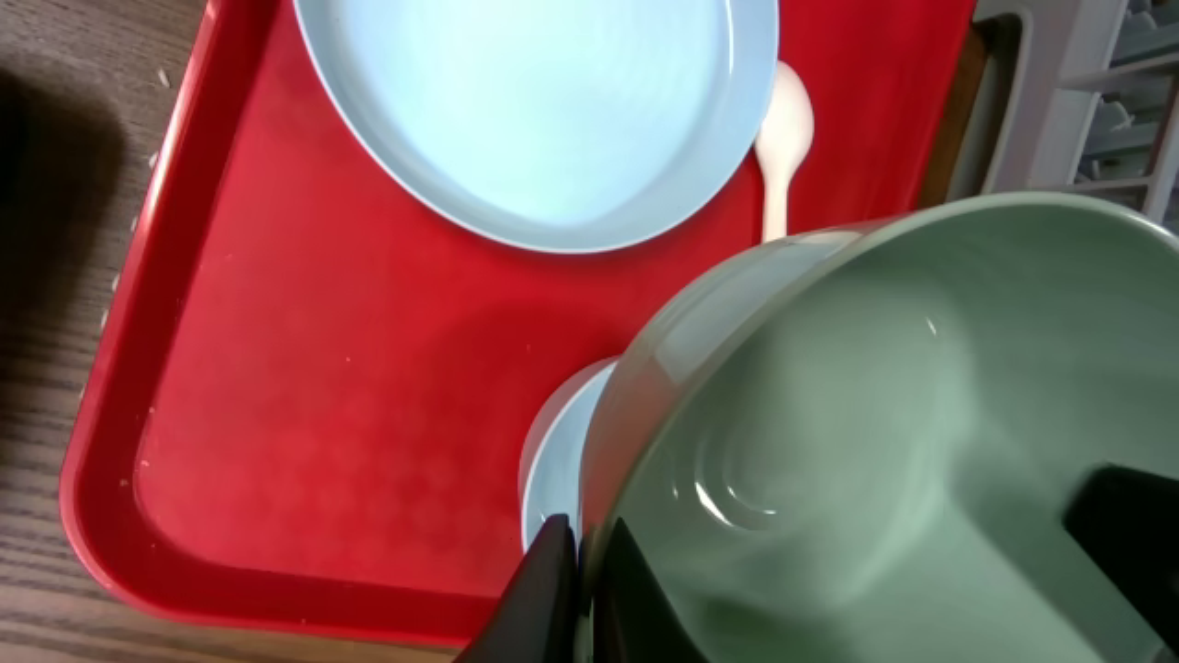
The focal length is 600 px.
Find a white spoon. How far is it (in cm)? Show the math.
Position in the image: (787, 126)
Endpoints: (762, 215), (800, 80)
Span in the image = √((800 − 762)² + (215 − 80)²) = 140 px
True span ≈ 6.4 cm
Depth = focal length × true span / span in the image = 600 × 6.4 / 140 = 27.4 cm
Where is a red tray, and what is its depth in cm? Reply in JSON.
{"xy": [341, 347], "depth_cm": 21.8}
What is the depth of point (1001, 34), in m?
0.313
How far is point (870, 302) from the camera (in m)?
0.125
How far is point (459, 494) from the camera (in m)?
0.239
